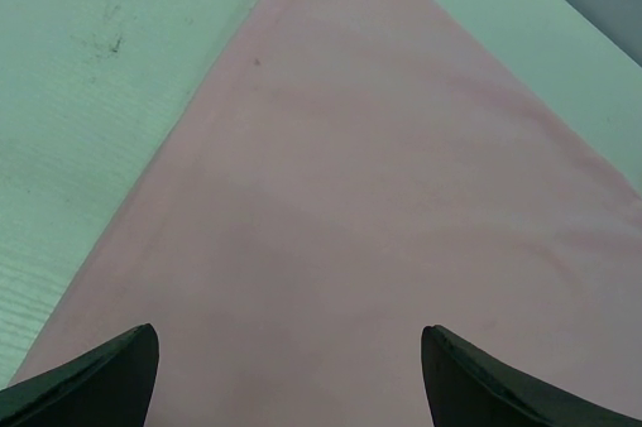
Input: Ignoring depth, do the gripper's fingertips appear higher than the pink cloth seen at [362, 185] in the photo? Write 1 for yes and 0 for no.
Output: 0.
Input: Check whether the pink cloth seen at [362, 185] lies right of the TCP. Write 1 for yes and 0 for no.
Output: 1
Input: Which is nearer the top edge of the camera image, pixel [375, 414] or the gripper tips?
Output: The gripper tips are nearer the top of the camera image than pixel [375, 414].
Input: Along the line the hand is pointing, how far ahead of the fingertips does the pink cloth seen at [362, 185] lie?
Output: Roughly 156 millimeters ahead of the tips.
